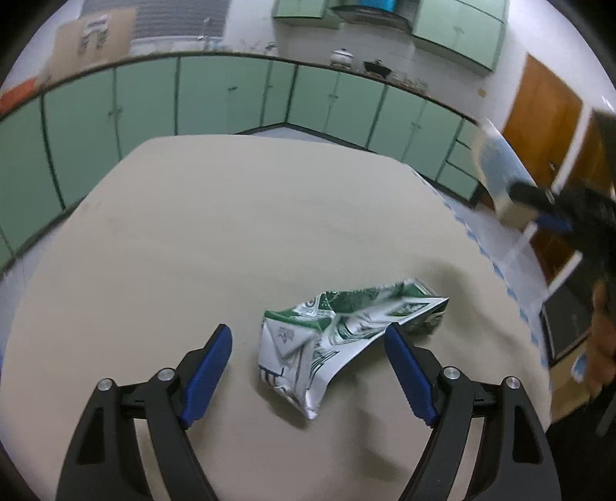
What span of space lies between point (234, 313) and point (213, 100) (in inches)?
70.16

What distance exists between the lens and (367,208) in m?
0.28

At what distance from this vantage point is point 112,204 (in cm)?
20.2

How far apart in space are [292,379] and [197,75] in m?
1.75

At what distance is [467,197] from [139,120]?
2.62m

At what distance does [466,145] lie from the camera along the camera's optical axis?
1.53 m

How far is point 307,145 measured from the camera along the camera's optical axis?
1.349 ft

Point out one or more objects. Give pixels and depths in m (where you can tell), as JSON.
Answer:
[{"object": "crushed green-and-white carton", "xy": [339, 339]}, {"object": "tan table", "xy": [239, 216], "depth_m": 0.224}]

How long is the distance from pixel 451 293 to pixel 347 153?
32.9 centimetres

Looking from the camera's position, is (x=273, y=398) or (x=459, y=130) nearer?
(x=273, y=398)

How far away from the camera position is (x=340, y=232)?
0.24 metres

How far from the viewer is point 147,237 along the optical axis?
0.590 feet

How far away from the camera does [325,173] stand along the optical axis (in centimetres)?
33.3

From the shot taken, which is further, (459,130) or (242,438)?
(459,130)

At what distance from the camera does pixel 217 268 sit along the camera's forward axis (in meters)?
0.17

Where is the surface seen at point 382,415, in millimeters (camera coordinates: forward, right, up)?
(118, 46, -94)

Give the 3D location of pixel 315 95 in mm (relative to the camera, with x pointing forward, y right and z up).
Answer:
(1911, 71, 1644)

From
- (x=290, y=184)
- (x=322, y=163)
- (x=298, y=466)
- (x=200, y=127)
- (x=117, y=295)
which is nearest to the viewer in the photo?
(x=298, y=466)
